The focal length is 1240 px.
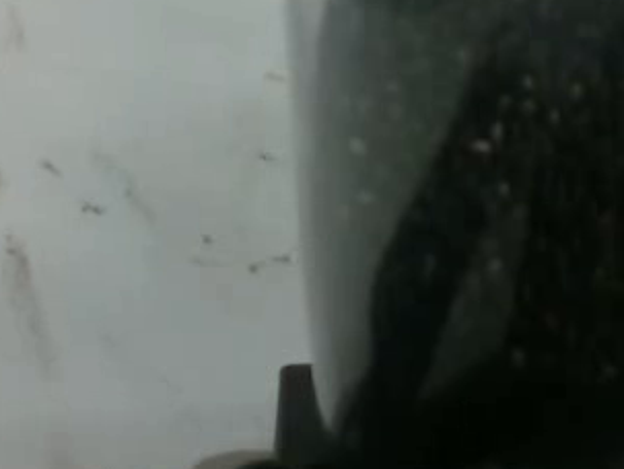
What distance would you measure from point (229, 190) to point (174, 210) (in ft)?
0.04

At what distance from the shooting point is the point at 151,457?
0.24 metres

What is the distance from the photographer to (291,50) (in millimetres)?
295

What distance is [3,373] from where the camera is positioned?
0.25 meters

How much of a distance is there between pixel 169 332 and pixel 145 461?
29 mm

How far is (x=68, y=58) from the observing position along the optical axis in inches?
11.71

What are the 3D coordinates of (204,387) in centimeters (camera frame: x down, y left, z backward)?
(3.0, 2.1, -24.8)

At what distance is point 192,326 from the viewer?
0.838 feet

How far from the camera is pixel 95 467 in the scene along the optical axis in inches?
9.39

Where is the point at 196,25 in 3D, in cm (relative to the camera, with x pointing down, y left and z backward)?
(-5.1, 2.8, -30.3)

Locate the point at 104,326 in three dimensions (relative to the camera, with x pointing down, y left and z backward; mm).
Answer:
(19, 43, -256)

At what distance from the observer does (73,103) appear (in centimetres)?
29.0

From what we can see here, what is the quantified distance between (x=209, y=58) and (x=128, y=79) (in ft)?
0.07

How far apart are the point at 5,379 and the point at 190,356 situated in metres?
0.04

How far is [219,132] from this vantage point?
0.28 meters

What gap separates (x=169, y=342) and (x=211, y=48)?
0.08 meters

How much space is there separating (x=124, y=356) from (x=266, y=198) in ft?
0.16

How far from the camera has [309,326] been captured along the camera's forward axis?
23.4 centimetres
